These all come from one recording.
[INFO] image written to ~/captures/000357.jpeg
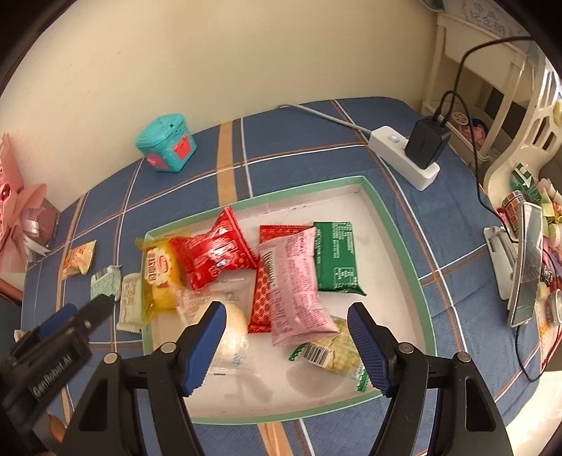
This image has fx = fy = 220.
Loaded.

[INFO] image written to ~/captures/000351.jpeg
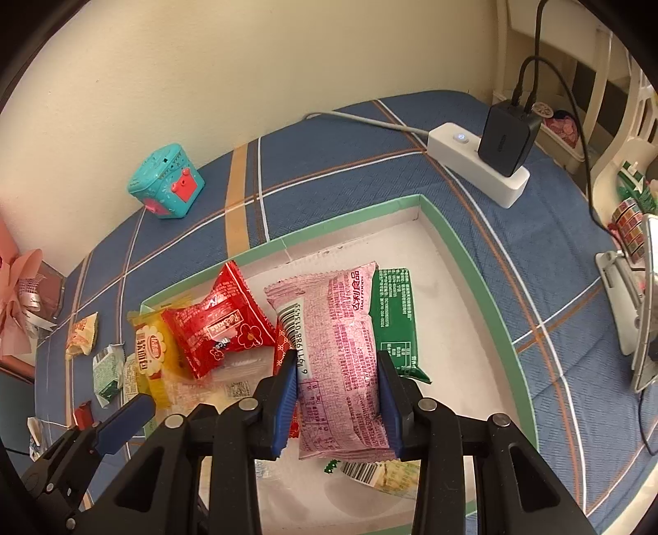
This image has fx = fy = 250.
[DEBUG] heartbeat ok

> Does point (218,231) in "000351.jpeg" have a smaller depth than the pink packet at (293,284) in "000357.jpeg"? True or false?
false
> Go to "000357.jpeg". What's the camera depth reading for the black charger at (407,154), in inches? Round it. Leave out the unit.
10
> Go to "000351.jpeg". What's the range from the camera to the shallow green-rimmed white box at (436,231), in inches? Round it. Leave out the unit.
7
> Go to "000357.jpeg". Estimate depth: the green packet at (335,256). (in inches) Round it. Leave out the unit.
8
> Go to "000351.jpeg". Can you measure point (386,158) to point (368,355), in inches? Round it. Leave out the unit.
9
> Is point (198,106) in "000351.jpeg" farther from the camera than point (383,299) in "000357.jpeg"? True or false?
true
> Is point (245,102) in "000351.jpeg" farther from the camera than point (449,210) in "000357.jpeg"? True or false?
true
